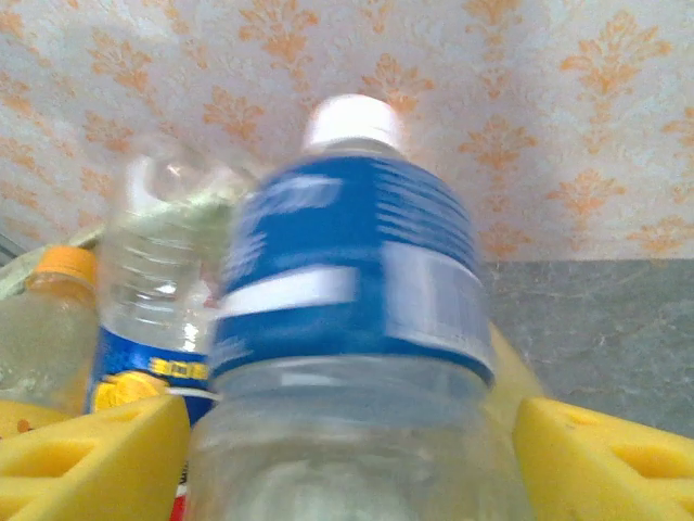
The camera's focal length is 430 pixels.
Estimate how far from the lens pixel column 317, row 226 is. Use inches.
3.8
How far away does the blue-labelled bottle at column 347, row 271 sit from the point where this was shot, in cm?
9.0
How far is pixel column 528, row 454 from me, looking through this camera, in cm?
8.8
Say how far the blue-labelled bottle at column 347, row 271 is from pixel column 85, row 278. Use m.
0.165
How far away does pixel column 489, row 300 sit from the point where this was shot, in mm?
436
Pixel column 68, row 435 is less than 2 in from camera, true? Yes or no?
no
